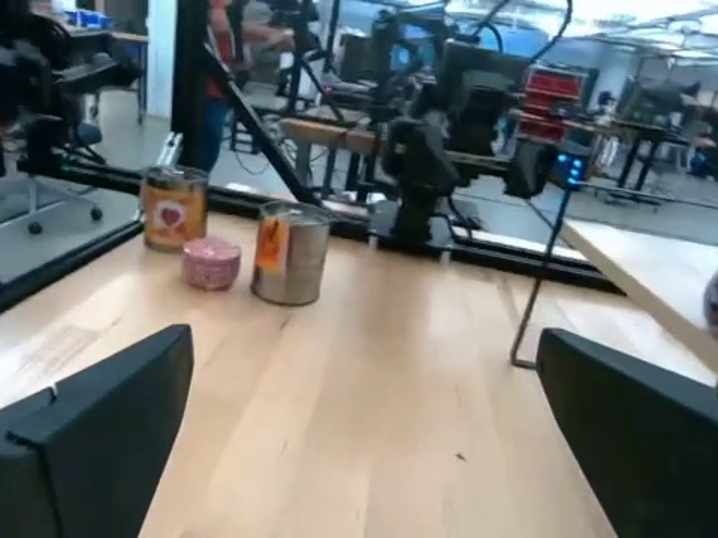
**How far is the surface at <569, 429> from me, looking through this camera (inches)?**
It's about 3.9 in away.

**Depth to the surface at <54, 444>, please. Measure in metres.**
That's 0.058 m.

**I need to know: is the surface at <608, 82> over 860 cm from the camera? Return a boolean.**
False

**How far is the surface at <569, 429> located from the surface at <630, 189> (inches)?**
~154.0 in

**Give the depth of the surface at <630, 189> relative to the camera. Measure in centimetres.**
Approximately 350.1 cm.

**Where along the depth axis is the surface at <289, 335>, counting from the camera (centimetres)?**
Close to 44.9 cm.

